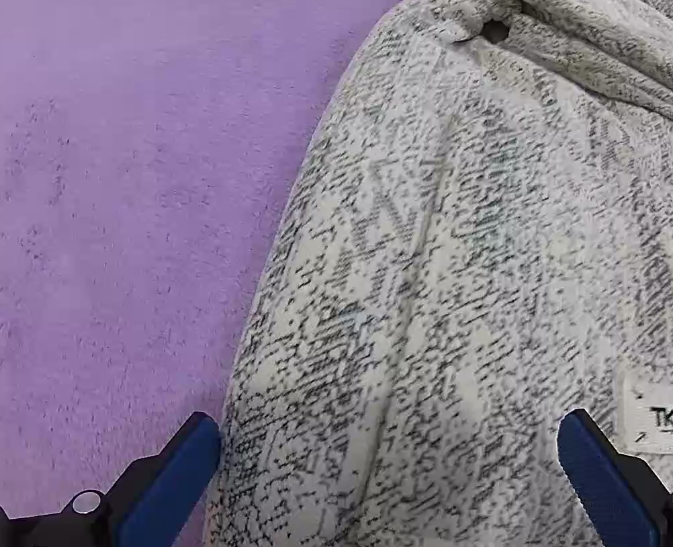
* **the purple bed cover seen at column 55, row 203 distance from the large grey-and-white speckled knit jacket seen at column 526, row 270:** 7.8 inches
* **point column 669, row 332 z-depth:** 5.2 inches
* **estimated depth of the white label seen at column 665, row 419:** 4.6 inches
* **distant one of point column 437, row 265, the purple bed cover seen at column 55, row 203:** The purple bed cover seen at column 55, row 203
* **the large grey-and-white speckled knit jacket seen at column 526, row 270 depth value:** 5.4 inches
* **camera-to-point column 43, row 279 distance:** 5.4 inches
* **point column 585, row 277 depth:** 5.6 inches
* **camera depth of point column 562, row 211:** 6.1 inches
